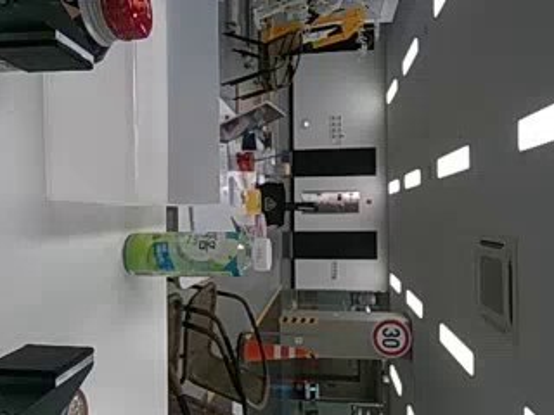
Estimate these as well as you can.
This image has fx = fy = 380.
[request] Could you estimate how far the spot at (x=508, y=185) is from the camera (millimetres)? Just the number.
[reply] 3418
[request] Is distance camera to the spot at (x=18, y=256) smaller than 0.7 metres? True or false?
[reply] True.
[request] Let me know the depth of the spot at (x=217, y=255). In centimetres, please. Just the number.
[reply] 44.7
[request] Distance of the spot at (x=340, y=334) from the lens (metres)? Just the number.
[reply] 5.849
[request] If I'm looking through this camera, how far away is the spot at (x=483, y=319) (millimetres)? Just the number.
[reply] 3842
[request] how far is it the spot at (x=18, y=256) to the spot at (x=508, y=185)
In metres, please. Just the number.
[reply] 3.892
